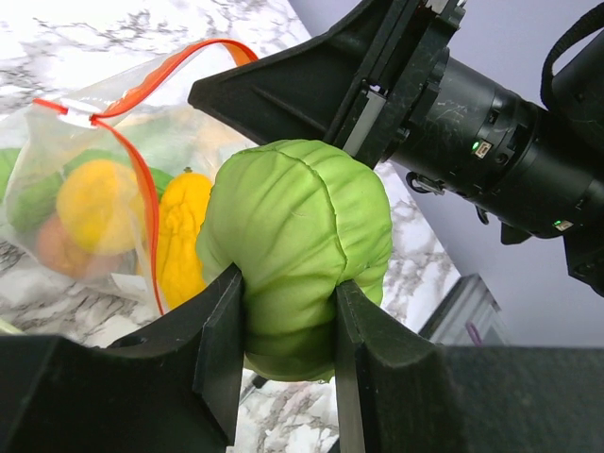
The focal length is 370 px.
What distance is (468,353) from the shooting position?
0.106 feet

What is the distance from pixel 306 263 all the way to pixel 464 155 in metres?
0.10

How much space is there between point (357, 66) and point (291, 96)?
35 mm

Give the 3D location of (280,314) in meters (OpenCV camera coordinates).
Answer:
(-0.008, 0.027, 0.119)

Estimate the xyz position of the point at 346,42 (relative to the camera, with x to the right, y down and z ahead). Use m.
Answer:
(0.019, -0.084, 0.164)

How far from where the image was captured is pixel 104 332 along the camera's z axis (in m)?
0.36

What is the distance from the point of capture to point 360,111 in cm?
16.3

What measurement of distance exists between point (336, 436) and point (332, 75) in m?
0.44

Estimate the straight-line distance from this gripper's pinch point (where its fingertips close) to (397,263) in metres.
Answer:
0.52

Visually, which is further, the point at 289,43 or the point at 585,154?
the point at 289,43

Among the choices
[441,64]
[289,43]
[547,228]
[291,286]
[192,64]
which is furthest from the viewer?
[289,43]

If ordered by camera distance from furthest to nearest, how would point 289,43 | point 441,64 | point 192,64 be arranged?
point 289,43 → point 192,64 → point 441,64

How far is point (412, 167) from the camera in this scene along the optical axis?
188 millimetres

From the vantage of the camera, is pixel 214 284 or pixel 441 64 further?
pixel 441 64

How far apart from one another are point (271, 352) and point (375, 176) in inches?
2.86

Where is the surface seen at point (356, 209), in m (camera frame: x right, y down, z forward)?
(0.017, -0.007, 0.122)

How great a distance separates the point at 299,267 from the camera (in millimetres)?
115

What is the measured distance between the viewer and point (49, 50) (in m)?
0.43

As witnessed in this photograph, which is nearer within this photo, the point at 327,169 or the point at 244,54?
the point at 327,169

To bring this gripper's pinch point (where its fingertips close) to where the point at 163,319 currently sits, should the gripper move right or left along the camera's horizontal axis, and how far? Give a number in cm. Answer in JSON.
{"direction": "left", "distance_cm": 2.8}

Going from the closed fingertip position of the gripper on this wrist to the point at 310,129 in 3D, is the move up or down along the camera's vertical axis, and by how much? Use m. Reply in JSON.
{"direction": "up", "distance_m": 0.070}

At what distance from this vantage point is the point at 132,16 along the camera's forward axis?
508 millimetres

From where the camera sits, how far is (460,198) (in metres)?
0.71

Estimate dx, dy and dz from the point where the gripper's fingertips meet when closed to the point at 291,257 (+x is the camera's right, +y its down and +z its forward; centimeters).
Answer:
(0.2, -1.1, -3.5)

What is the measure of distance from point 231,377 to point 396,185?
0.65m

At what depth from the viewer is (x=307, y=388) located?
0.46 m

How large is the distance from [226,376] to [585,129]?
0.17 meters
